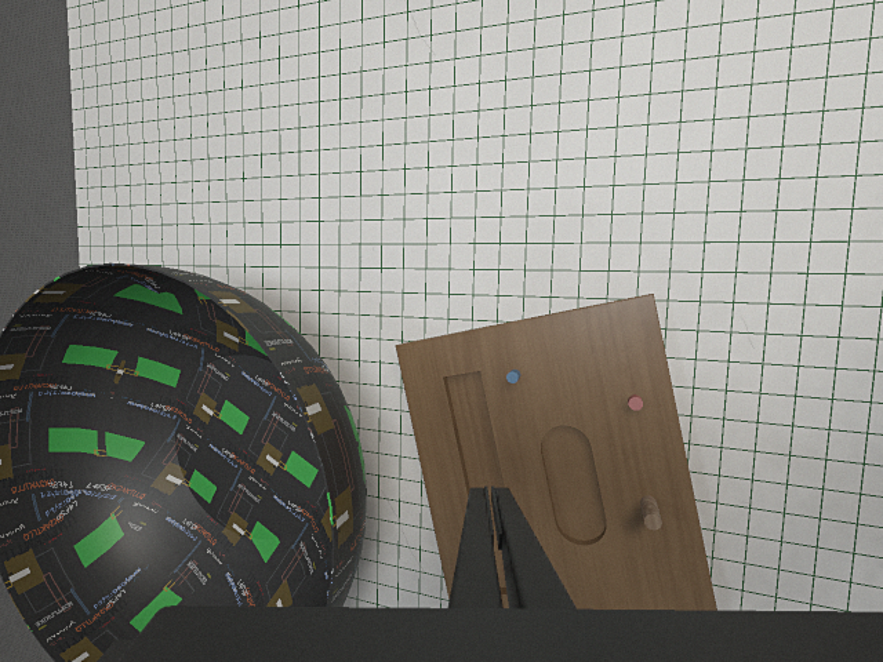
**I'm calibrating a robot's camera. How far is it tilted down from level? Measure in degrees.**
71°

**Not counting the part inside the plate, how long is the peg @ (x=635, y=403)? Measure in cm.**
0.6 cm

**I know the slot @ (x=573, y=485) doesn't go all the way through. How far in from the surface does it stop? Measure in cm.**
0.5 cm

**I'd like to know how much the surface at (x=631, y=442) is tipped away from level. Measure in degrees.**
0°

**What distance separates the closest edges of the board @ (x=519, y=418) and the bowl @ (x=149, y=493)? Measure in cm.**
3.4 cm

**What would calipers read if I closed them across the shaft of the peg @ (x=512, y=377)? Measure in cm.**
0.6 cm

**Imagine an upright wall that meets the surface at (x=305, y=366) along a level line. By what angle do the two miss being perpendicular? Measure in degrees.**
84°

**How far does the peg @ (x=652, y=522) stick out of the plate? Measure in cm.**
2.1 cm

